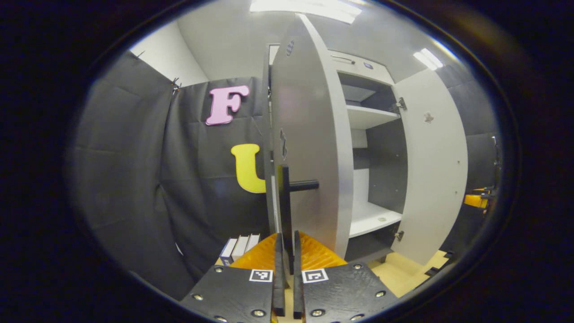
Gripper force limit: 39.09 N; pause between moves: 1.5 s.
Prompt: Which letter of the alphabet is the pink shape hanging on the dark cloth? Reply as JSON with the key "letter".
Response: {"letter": "F"}

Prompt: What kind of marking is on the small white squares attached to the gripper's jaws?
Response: Black-and-white square marker patterns

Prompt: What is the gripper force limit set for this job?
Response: 39.09 N

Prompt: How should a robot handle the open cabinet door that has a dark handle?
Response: Hold it by the handle and swing it slowly along its hinge without forcing it.

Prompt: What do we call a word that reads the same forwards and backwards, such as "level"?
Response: A word that reads the same in both directions is called a palindrome.

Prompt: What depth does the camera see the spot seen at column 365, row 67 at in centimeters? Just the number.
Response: 23.2

